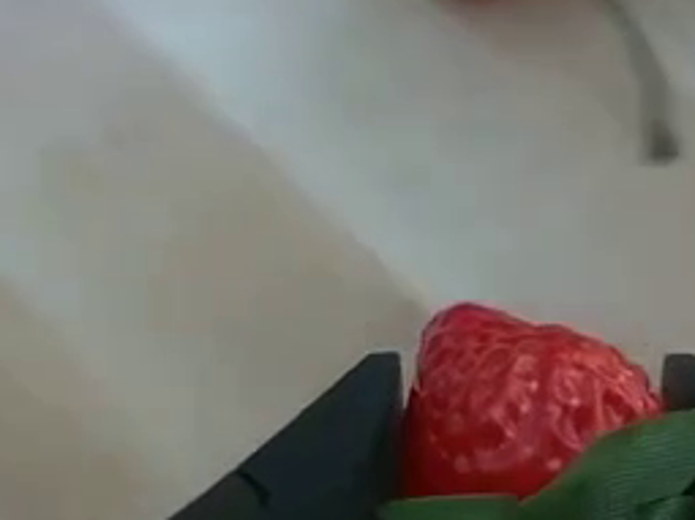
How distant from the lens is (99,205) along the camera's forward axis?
0.470 ft

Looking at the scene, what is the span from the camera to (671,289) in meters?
0.11

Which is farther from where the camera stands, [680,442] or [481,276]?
[481,276]

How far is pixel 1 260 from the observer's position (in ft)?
0.48

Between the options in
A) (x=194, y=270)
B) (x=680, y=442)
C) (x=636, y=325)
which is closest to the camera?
(x=680, y=442)

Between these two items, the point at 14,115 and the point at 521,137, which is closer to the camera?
the point at 521,137

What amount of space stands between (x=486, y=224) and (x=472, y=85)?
0.02 metres

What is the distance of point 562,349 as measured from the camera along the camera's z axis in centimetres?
9.2

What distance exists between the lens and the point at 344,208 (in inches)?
5.12

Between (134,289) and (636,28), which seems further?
(134,289)

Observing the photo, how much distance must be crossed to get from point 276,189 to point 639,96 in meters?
0.05

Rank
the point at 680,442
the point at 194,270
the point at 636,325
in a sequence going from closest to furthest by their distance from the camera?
the point at 680,442
the point at 636,325
the point at 194,270

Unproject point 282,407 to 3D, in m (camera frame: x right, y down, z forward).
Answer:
(-0.009, 0.021, 0.130)

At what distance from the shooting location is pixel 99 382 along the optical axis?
5.50 inches

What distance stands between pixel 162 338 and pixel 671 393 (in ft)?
0.25

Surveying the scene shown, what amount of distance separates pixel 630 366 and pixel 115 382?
0.260 feet

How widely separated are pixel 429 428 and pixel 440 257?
0.121ft

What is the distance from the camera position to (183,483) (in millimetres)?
133

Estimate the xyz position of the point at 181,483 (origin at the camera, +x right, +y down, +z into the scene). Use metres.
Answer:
(-0.023, 0.032, 0.134)

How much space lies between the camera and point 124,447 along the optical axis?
0.451 ft

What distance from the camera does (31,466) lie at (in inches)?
5.59

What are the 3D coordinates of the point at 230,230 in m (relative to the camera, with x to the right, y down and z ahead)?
(-0.017, -0.005, 0.135)

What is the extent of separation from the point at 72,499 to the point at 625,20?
0.11m
